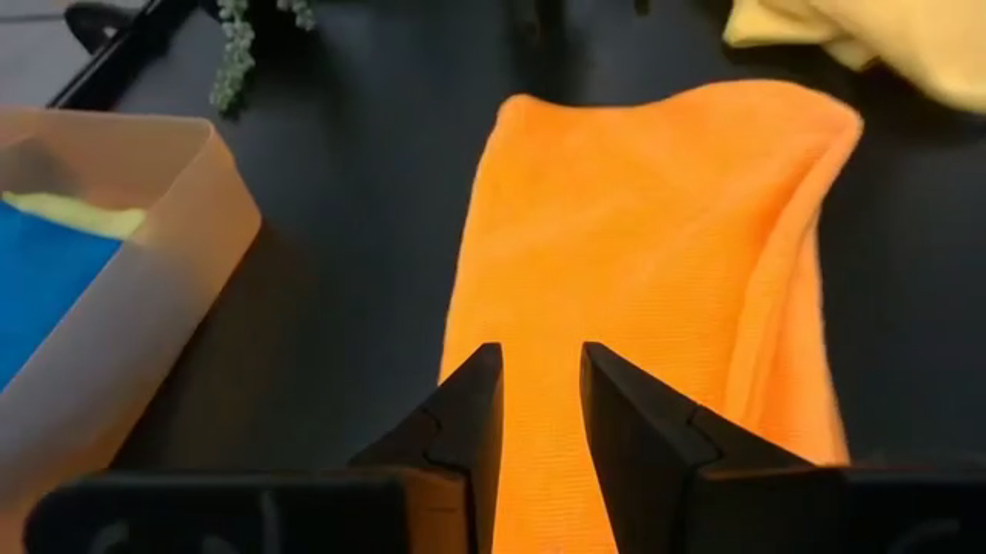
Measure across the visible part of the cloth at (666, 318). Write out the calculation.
True size ~ 16.8 cm
Edges: (450, 309), (822, 325)
Size in pixels = sqrt((822 - 450)**2 + (325 - 309)**2) = 372 px
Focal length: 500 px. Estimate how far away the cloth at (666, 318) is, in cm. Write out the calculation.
Depth = focal length * true size / size in pixels = 500 * 16.8 / 372 = 22.6 cm
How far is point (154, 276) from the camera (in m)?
0.243
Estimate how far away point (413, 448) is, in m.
0.062
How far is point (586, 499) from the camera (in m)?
0.194
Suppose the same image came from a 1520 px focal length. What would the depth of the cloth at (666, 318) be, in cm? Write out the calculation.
Depth = focal length * true size / size in pixels = 1520 * 16.8 / 372 = 68.6 cm
